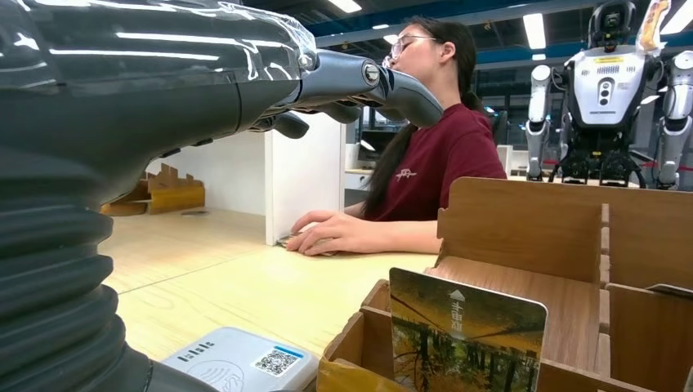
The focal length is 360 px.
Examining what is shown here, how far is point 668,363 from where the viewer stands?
0.151 meters
